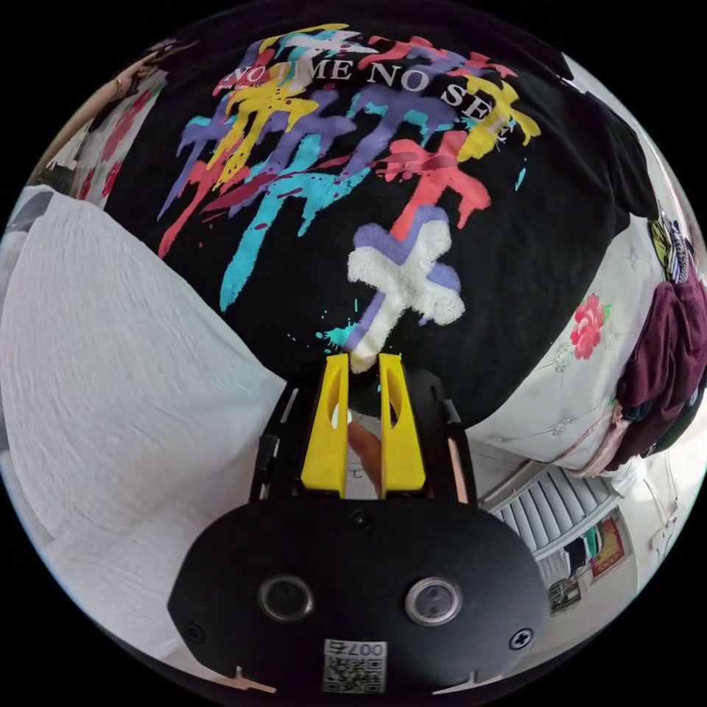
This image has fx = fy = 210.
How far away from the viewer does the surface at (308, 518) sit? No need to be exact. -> about 2 inches
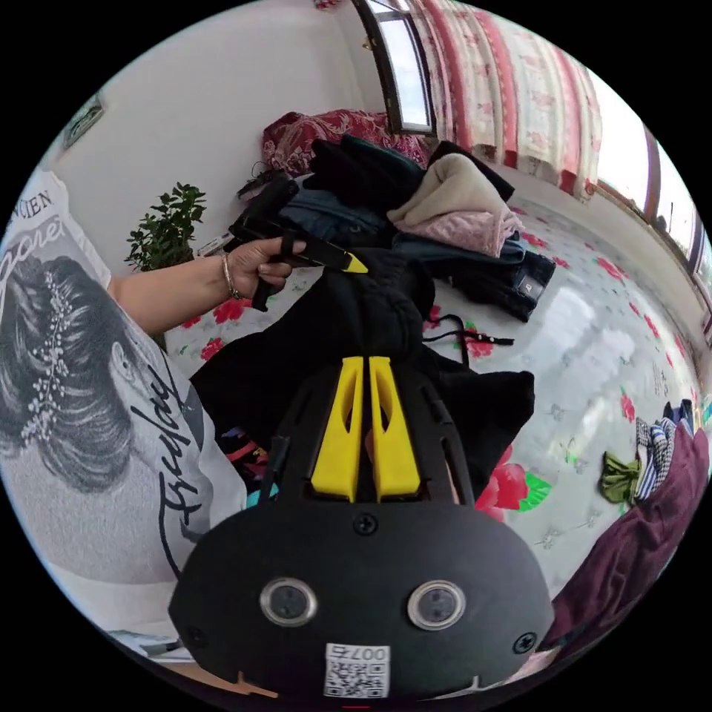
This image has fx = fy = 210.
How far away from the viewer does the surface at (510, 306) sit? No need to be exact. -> about 19 inches
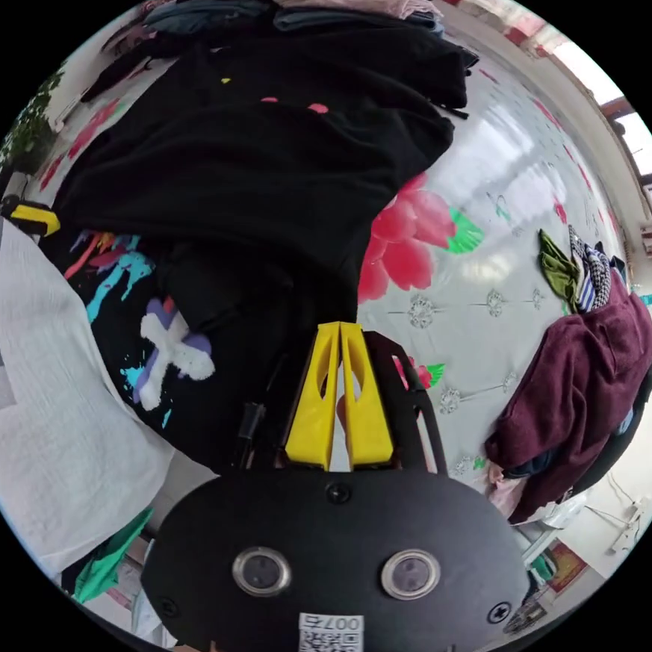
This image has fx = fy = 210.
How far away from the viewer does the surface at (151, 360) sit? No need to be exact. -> about 8 inches
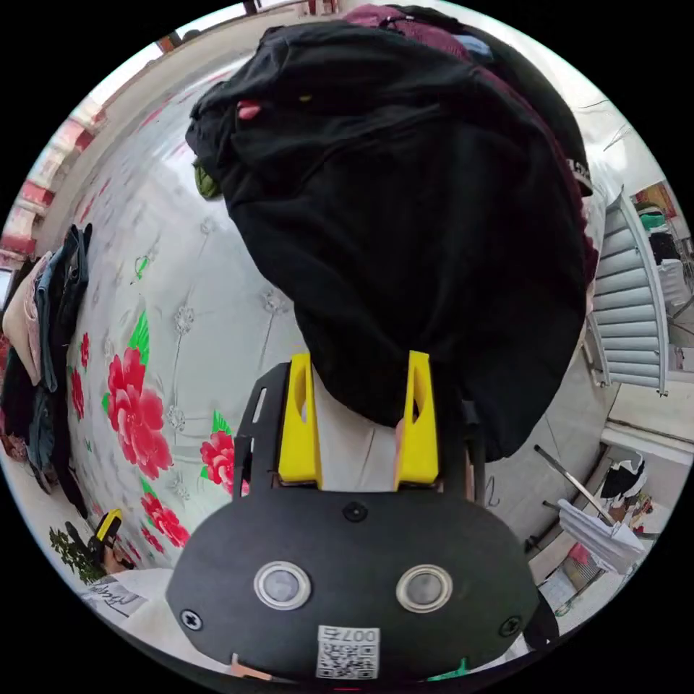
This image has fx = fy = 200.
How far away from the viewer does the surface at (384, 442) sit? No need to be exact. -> about 6 inches
